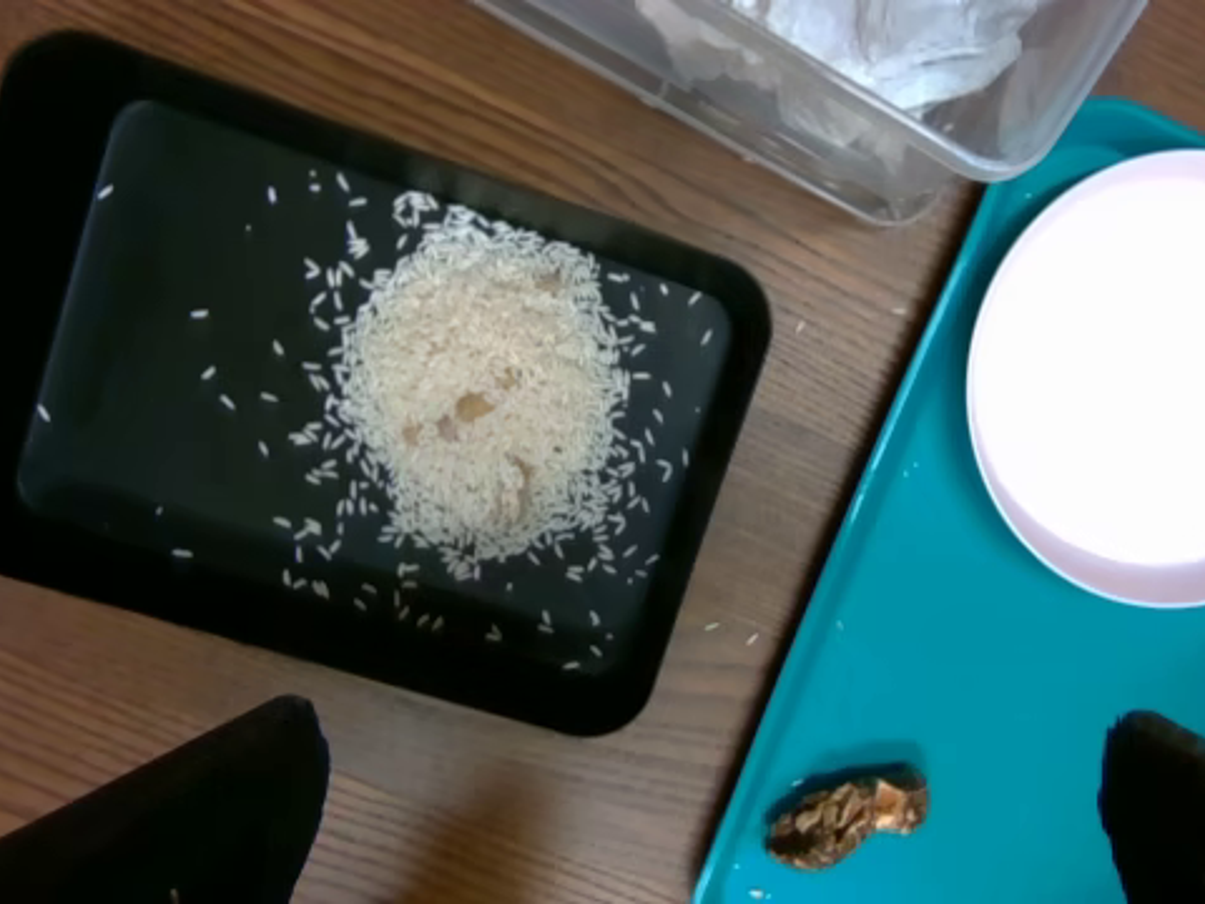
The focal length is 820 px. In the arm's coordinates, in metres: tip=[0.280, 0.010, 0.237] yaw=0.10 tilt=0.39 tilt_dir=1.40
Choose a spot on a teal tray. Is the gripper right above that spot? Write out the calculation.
Teal tray: pixel (970, 669)
Spot straight below the gripper: (652, 487)
Gap right in the image ≈ 0.139 m
Gap up in the image ≈ -0.080 m
Image right, in the arm's axes = (cos(yaw), sin(yaw)) = (cos(0.10), sin(0.10)) = (0.995, 0.100)
Image up, in the arm's axes = (-sin(yaw), cos(yaw)) = (-0.100, 0.995)
Move = gap right · image right + gap up · image up = 0.139 · (0.995, 0.100) + (-0.080) · (-0.100, 0.995) = (0.146, -0.066) m
Target = tip + move = (0.280, 0.010) + (0.146, -0.066) = (0.426, -0.056) m
Length of the move = √(0.146² + (-0.066)²) = 0.160 m
Lined up (within 0.02 m)? 0.160 ≥ 0.02, so no
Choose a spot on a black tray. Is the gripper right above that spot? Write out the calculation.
Black tray: pixel (66, 500)
Spot straight below the gripper: (652, 487)
Gap right in the image ≈ -0.229 m
Gap up in the image ≈ -0.004 m
Image right, in the arm's axes = (cos(yaw), sin(yaw)) = (cos(0.10), sin(0.10)) = (0.995, 0.100)
Image up, in the arm's axes = (-sin(yaw), cos(yaw)) = (-0.100, 0.995)
Move = gap right · image right + gap up · image up = -0.229 · (0.995, 0.100) + (-0.004) · (-0.100, 0.995) = (-0.227, -0.027) m
Target = tip + move = (0.280, 0.010) + (-0.227, -0.027) = (0.053, -0.017) m
Length of the move = √((-0.227)² + (-0.027)²) = 0.229 m
Lined up (within 0.02 m)? 0.229 ≥ 0.02, so no
